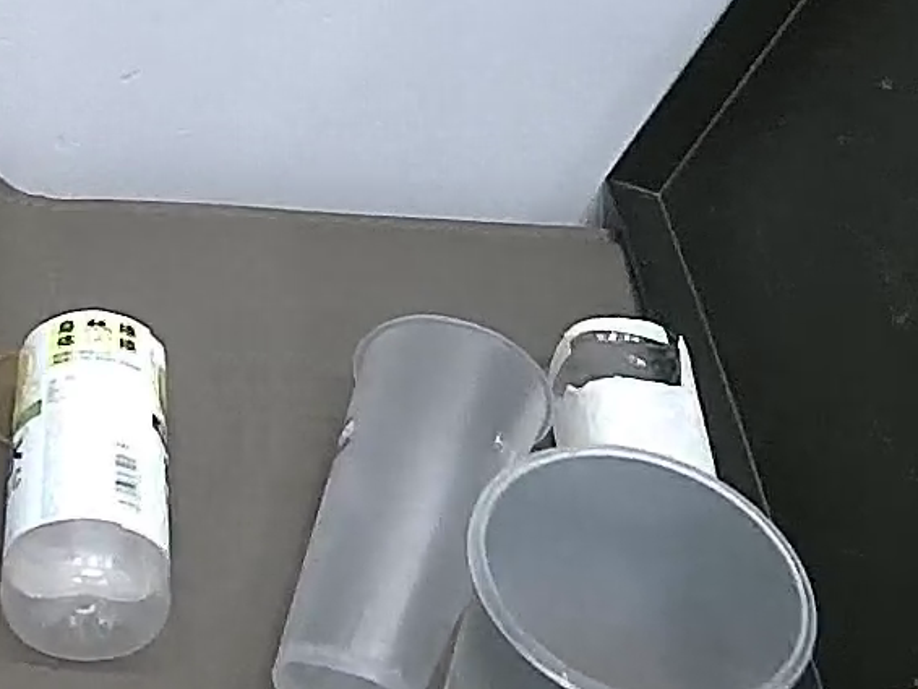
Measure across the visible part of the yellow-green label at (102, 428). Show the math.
Actual size ≈ 5.5 cm
Edges: (13, 426), (162, 431)
Size in pixels = √((162 − 13)² + (431 − 426)²) = 149 px
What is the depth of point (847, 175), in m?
0.502
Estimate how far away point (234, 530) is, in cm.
48.4
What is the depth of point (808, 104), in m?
0.534
